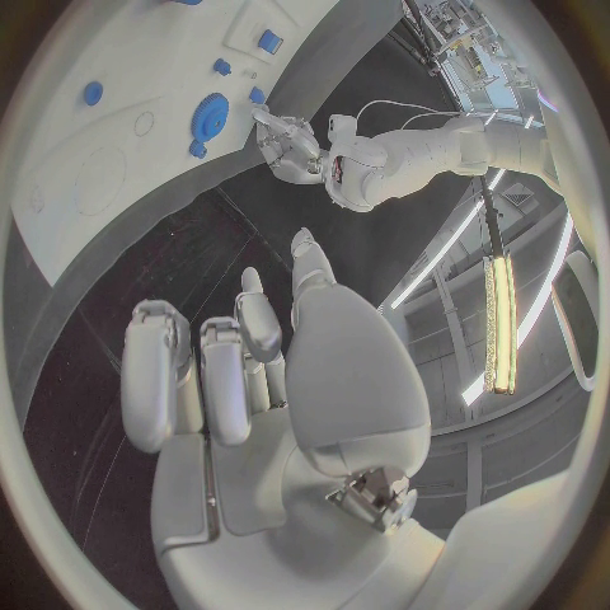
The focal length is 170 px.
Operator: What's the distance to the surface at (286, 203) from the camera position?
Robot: ~36.0 inches
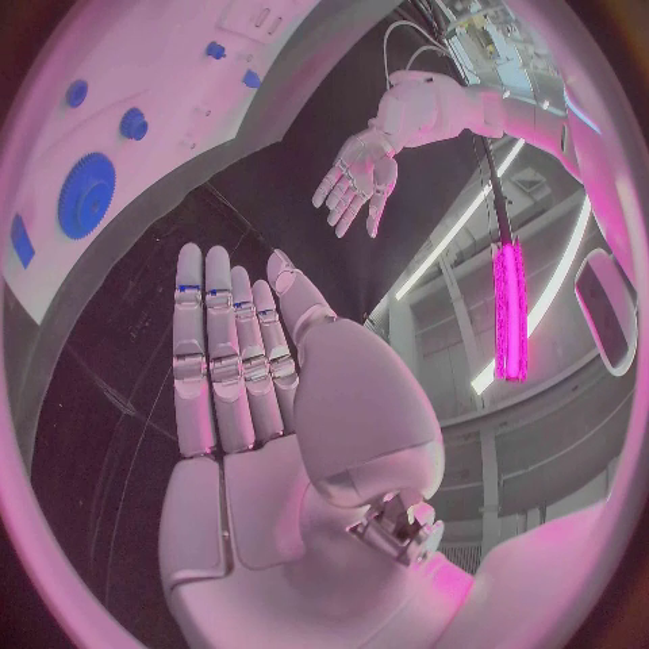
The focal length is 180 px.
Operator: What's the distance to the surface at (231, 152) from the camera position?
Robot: ~12.5 inches
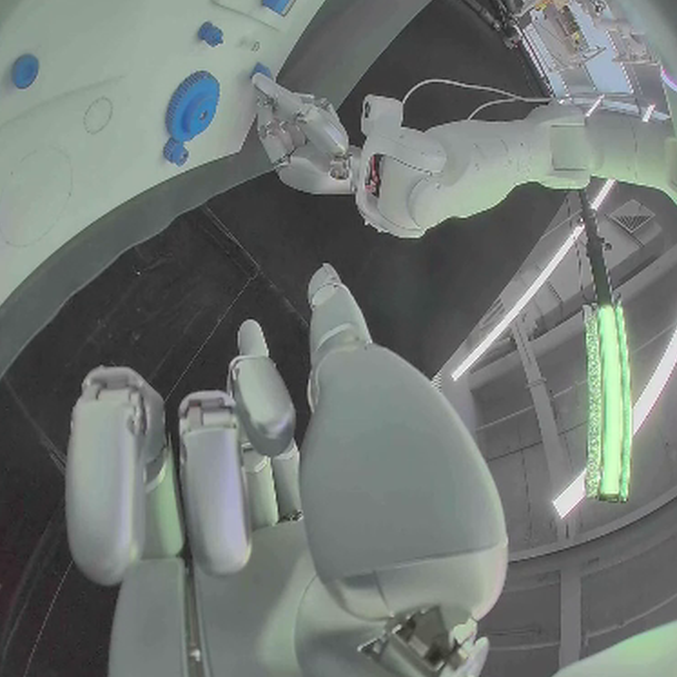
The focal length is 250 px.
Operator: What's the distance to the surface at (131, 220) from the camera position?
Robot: ~8.1 inches
